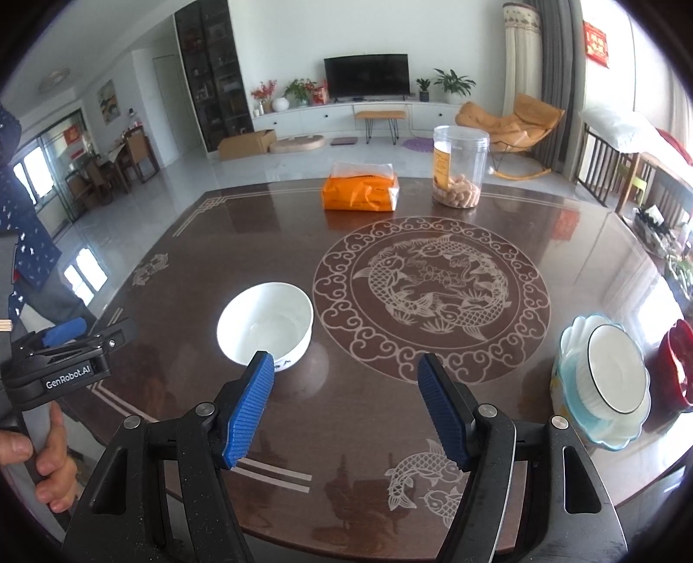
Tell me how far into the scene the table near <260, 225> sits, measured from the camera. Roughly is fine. 52 centimeters.
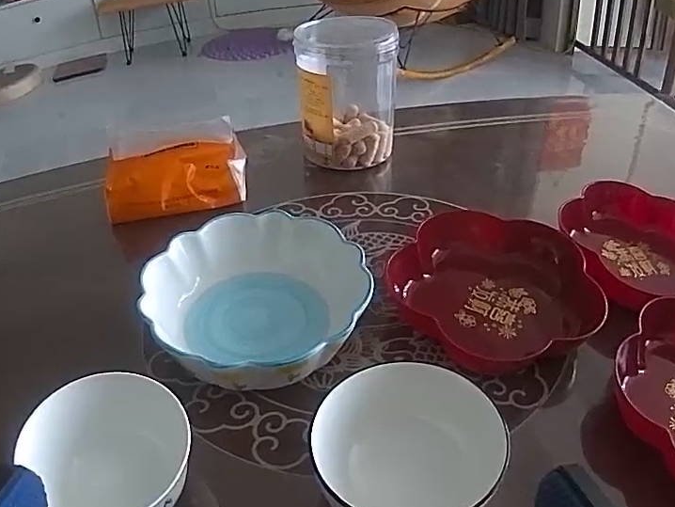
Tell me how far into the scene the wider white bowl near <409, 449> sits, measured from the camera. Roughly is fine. 34 centimeters.
